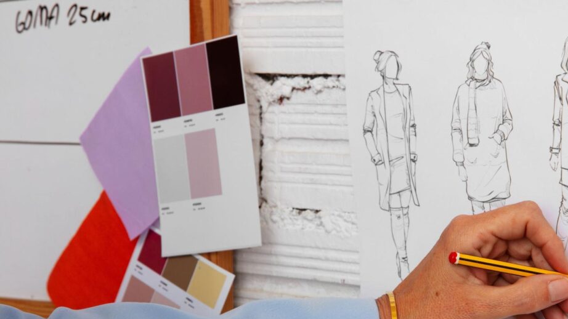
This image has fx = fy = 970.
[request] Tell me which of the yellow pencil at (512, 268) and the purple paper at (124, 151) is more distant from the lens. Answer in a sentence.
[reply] When the yellow pencil at (512, 268) and the purple paper at (124, 151) are compared by camera distance, the farther is the purple paper.
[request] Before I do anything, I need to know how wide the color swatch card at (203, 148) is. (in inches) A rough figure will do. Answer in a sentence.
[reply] Side to side, the width of the color swatch card at (203, 148) is about 4 in.
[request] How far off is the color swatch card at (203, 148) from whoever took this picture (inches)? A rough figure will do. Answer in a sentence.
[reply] From the viewpoint of this photo, the color swatch card at (203, 148) is 37 in away.
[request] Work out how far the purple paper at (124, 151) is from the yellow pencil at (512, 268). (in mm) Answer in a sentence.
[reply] The actual distance between the purple paper at (124, 151) and the yellow pencil at (512, 268) is close to 429 mm.
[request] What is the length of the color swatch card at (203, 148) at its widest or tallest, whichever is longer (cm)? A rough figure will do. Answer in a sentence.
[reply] The overall length of the color swatch card at (203, 148) works out to 20 cm.
